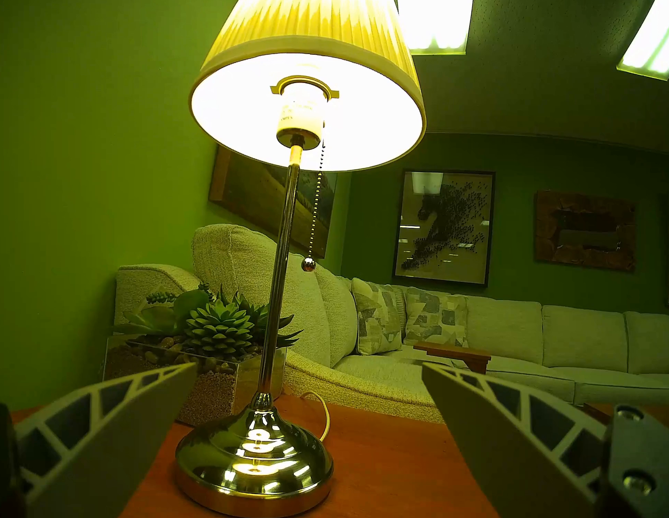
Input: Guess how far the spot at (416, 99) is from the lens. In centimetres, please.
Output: The depth is 27.5 centimetres.
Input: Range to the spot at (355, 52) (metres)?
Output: The spot at (355, 52) sits about 0.250 metres away.
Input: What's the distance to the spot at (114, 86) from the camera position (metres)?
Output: That's 0.707 metres.
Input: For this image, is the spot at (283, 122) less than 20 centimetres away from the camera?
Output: no
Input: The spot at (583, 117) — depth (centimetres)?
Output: Close to 251.6 centimetres.
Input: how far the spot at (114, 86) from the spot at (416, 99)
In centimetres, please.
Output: Around 77.7 centimetres.
